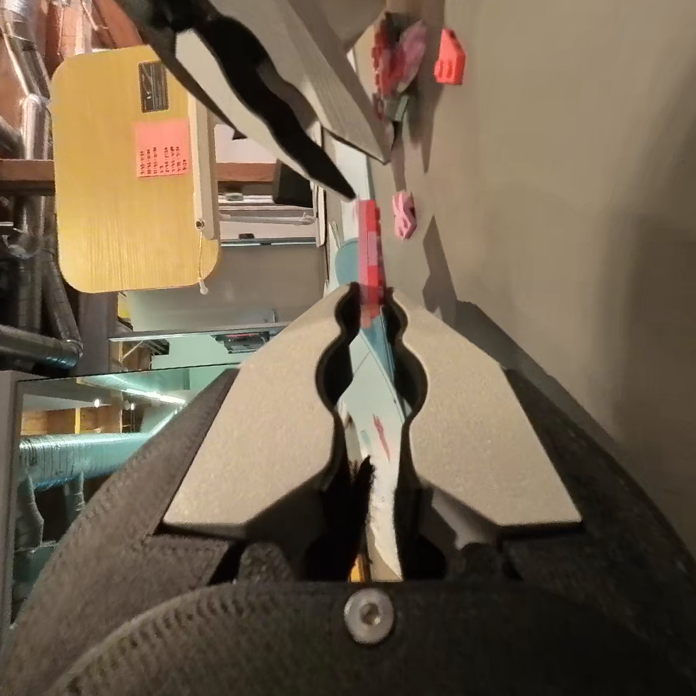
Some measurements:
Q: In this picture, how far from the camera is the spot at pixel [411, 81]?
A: 18 cm
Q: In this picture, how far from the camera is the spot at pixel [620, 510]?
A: 6 cm
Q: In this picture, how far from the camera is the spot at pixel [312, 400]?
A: 9 cm
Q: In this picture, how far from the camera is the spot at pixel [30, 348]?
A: 303 cm
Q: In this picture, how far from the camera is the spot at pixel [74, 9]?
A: 473 cm
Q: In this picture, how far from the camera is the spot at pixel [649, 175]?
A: 7 cm
